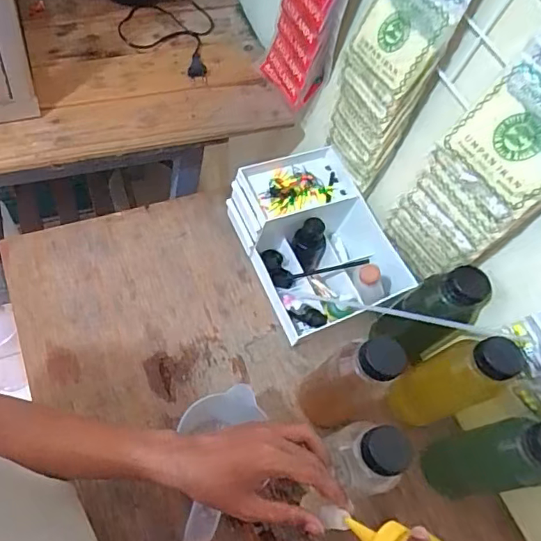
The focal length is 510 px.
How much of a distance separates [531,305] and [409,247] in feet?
0.449

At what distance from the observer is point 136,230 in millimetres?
719

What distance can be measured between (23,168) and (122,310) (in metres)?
0.238

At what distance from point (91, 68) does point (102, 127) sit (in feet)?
0.387

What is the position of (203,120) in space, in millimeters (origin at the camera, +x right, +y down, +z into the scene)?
(-102, -217, 729)

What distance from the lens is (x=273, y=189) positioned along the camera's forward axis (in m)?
0.699

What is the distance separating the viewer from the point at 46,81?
0.698 metres

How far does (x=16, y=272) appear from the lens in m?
0.637

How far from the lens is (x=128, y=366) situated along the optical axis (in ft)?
2.046

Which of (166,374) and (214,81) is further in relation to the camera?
(214,81)

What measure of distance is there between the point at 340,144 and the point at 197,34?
0.307 meters

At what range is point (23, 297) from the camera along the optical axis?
0.626 m

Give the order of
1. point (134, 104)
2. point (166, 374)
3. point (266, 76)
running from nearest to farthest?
point (166, 374) → point (134, 104) → point (266, 76)

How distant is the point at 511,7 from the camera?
48.0 centimetres

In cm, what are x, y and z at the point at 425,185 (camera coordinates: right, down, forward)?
(14.7, -8.6, 55.2)

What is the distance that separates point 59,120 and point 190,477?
1.671ft

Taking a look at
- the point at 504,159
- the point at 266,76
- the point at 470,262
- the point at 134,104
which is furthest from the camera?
the point at 266,76

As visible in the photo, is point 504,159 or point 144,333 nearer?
point 504,159

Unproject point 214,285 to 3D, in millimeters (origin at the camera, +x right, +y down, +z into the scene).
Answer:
(-83, 19, 702)

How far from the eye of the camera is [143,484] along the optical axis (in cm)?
57.0

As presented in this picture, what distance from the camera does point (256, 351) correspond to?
2.220 ft

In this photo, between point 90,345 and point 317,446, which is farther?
point 90,345

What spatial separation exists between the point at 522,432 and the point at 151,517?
0.383 m
